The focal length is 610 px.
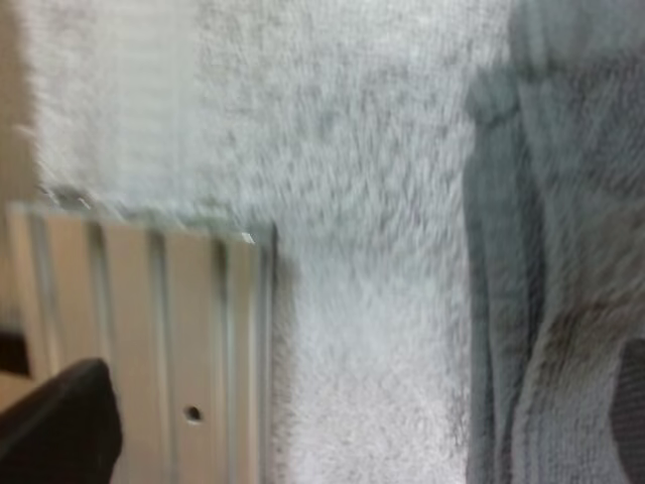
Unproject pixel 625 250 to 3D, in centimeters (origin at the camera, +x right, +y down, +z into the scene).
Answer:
(6.8, -0.1, 14.4)

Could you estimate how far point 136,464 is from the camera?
7.83 inches

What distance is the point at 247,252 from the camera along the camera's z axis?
0.550ft

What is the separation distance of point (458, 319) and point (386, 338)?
2.0 cm

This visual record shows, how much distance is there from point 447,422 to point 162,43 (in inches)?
4.94

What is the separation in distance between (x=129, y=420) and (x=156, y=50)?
11.2cm

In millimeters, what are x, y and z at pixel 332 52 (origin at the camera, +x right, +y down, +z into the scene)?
(-1, -47, 144)

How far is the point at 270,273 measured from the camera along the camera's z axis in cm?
16.9

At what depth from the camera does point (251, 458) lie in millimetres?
188

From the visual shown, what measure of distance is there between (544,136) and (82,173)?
4.84 inches

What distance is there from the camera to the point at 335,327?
16.9 centimetres

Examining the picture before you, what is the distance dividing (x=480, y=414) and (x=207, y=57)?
0.385ft

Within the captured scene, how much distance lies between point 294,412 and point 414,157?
0.083 meters

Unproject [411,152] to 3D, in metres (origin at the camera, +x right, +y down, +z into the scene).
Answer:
(0.019, -0.025, 0.150)

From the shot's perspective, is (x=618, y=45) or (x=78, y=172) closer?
(x=618, y=45)

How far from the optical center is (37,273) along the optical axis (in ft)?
0.607

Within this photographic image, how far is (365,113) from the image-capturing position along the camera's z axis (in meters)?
0.149

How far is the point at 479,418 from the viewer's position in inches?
6.57

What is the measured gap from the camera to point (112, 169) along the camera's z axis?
17.1 centimetres
